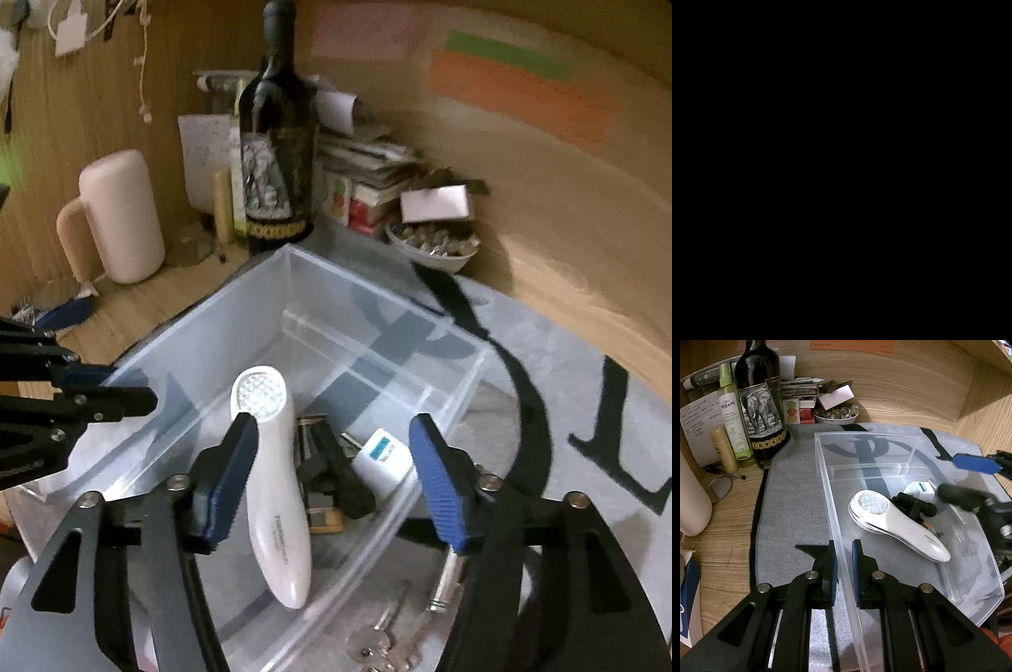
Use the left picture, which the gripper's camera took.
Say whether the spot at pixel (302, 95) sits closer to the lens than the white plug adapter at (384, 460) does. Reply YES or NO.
NO
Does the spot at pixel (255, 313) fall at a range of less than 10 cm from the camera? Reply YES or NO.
NO
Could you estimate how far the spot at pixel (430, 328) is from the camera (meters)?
0.196 m
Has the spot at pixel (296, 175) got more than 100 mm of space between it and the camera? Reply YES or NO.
YES
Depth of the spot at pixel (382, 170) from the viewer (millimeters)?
288 mm
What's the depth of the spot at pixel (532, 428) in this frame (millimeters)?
224 mm
